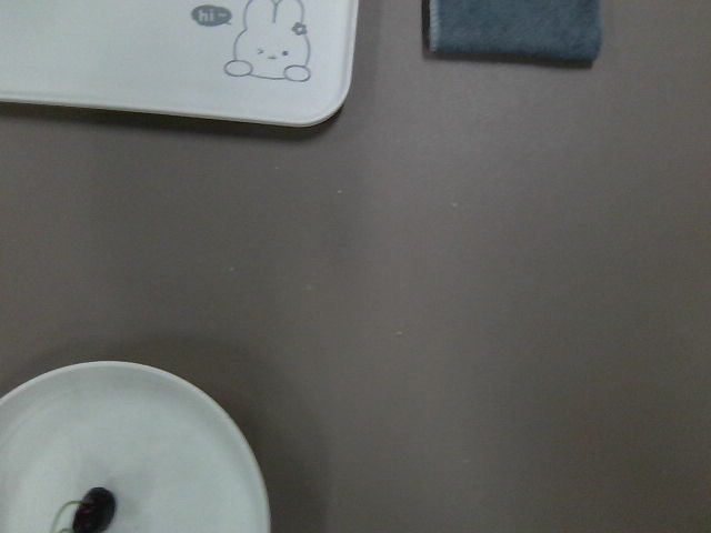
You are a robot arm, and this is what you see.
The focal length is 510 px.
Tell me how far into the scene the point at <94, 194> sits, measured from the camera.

The point at <94, 194> sits about 349 millimeters away.

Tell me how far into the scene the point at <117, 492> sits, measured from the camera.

321 millimeters or so.

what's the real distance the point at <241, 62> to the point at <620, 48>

They're about 272 millimeters apart.

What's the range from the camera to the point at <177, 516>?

Depth: 320 millimeters.

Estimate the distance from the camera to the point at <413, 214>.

About 351 millimeters from the camera.

